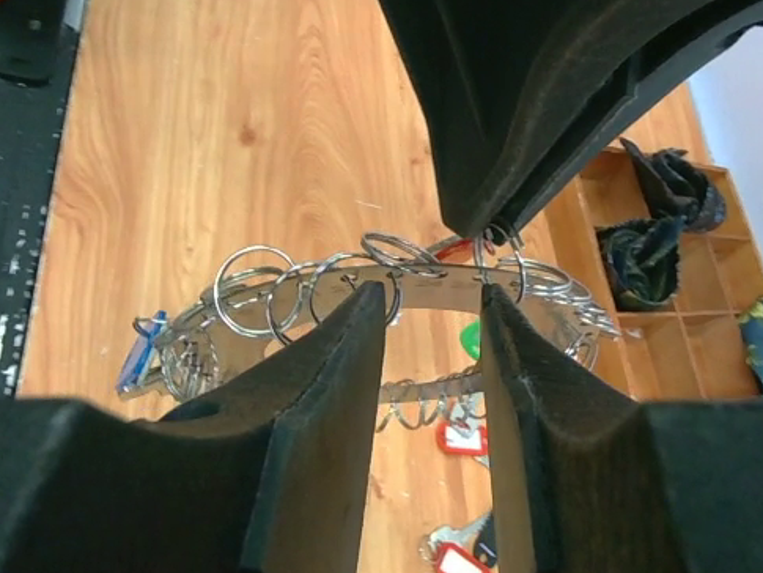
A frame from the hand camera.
Measured left/right from the fingertips, the black-tagged key sits 2 cm to the right.
From where the picture was taken, the black-tagged key is about 42 cm away.
